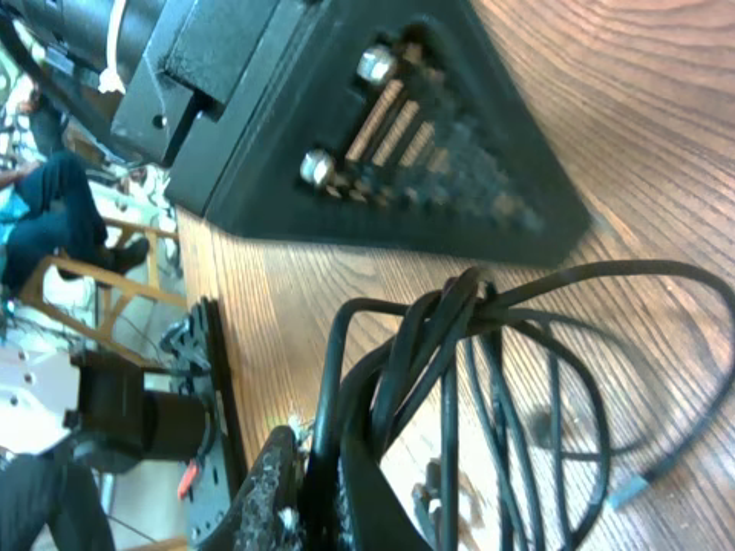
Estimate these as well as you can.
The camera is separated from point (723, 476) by 24.1 centimeters.
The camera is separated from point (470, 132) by 10.5 centimeters.
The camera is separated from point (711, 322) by 26.2 centimeters.
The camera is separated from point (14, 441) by 33.9 centimeters.
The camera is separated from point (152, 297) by 228.3 centimeters.
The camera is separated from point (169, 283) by 242.1 centimeters.
